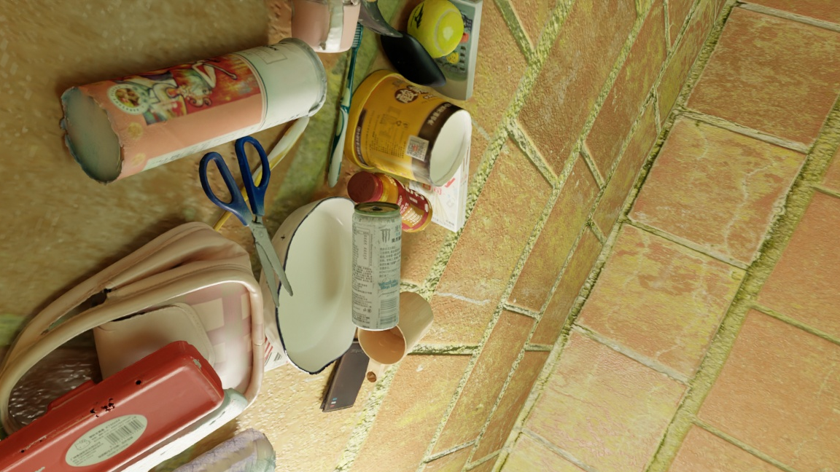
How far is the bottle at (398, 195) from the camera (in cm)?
87.5
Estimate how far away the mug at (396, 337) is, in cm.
105.0
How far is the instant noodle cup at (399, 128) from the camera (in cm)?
78.1
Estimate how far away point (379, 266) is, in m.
0.762
